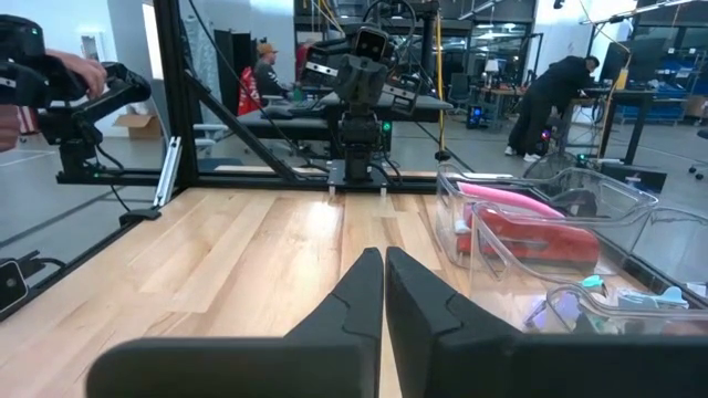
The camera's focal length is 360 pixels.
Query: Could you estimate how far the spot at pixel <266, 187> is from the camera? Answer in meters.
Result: 0.770 m
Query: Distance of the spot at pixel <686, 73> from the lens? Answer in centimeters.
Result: 463.4 cm
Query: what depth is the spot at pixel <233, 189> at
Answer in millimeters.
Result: 764 mm
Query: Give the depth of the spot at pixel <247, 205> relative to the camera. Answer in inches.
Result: 26.8 in
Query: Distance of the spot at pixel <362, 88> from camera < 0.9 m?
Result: yes
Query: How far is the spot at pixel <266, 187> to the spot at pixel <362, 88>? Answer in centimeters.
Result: 34.8 cm
